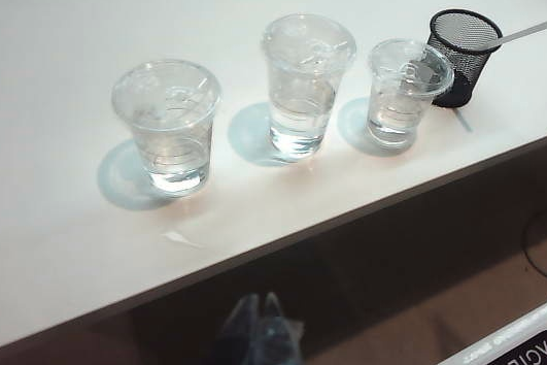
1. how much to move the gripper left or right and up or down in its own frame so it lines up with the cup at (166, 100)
Left 12.2 centimetres, then down 10.6 centimetres
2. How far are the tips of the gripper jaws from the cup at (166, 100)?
About 35.9 centimetres
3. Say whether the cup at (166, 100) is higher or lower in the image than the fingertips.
Higher
